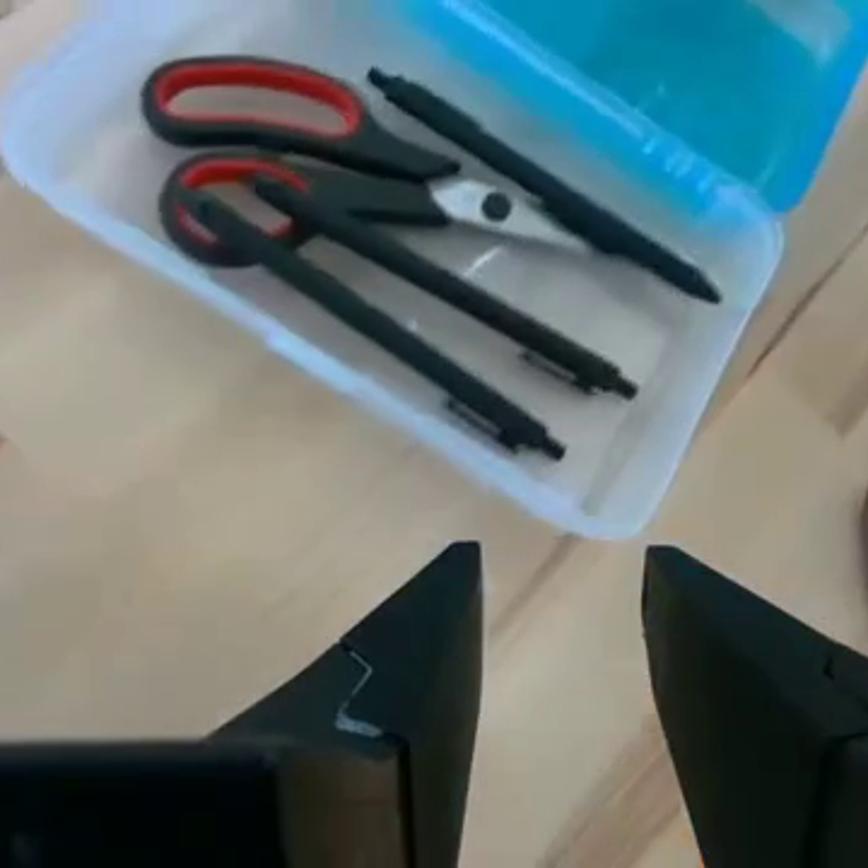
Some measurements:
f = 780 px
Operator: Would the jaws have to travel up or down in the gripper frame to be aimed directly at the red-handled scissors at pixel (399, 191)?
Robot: up
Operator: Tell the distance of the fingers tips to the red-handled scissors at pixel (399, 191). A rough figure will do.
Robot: 19 centimetres
